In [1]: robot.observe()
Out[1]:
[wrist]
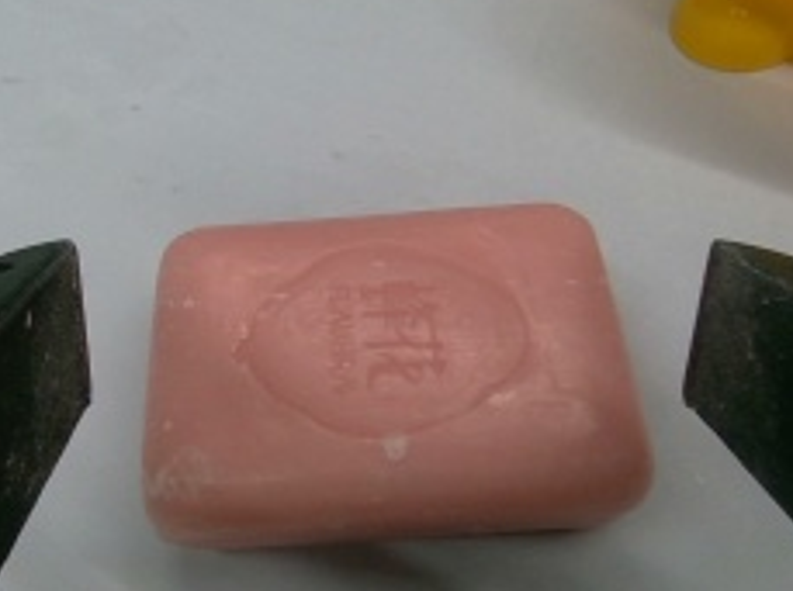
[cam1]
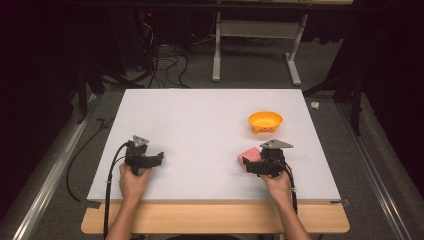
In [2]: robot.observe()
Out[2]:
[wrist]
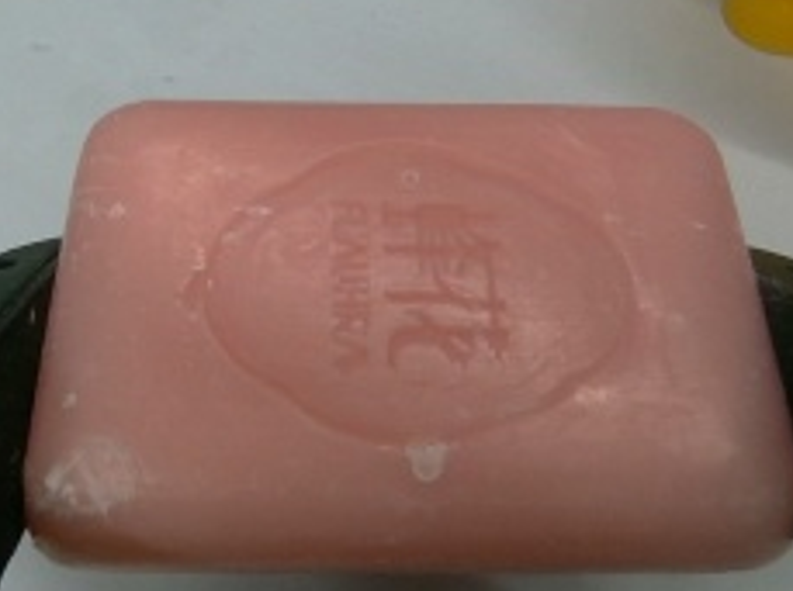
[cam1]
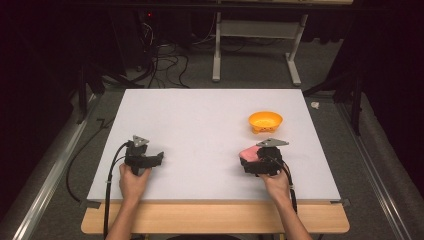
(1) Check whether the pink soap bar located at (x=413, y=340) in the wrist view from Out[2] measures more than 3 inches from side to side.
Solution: No.
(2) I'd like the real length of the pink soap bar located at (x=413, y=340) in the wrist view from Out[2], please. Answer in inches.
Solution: 2.9 inches.
